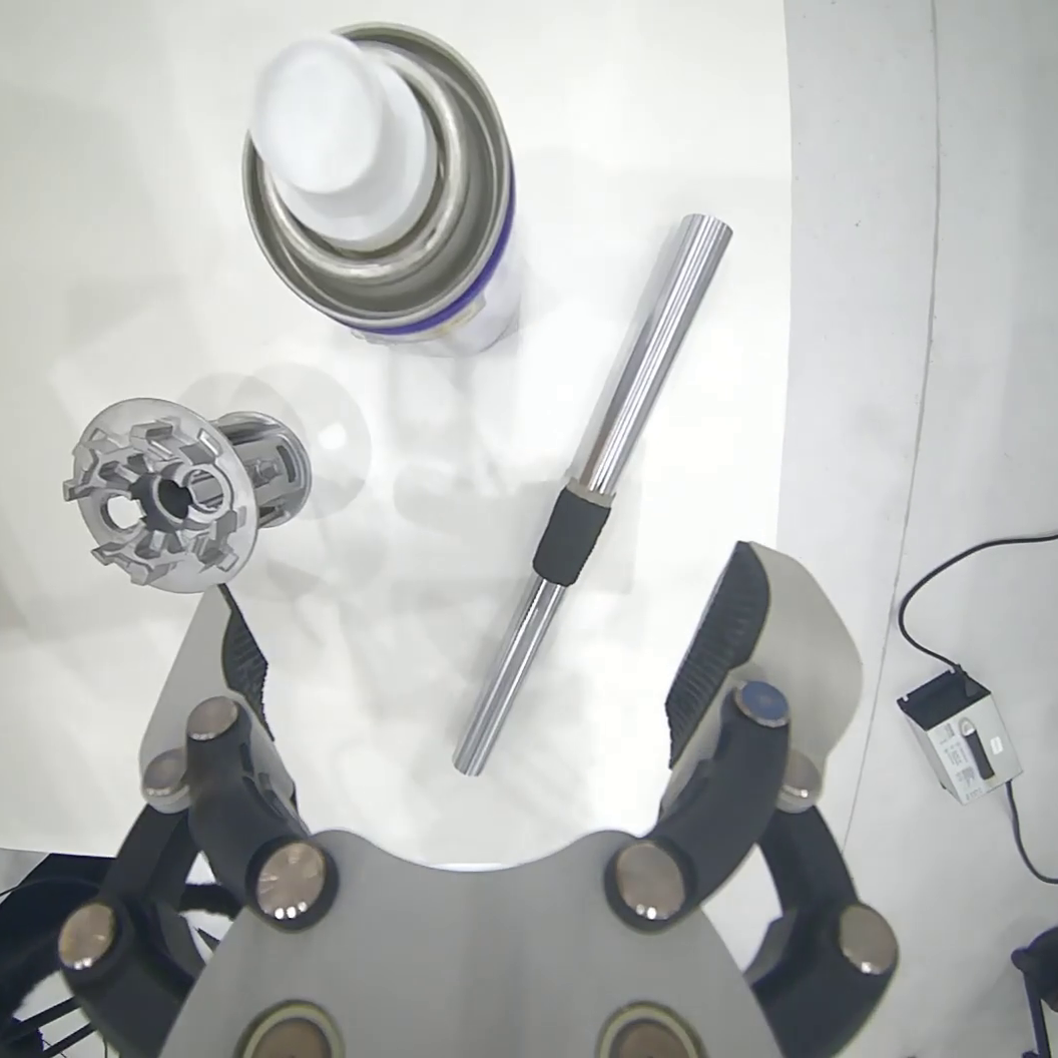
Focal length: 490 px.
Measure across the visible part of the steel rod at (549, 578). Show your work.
Actual span ≈ 23.7 cm
Endpoints: (464, 774), (708, 215)
Apparent span = √((708 - 464)² + (774 - 215)²) = 610 px
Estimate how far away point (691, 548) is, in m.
0.191
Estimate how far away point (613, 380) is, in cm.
17.3
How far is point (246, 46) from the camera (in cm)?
14.5
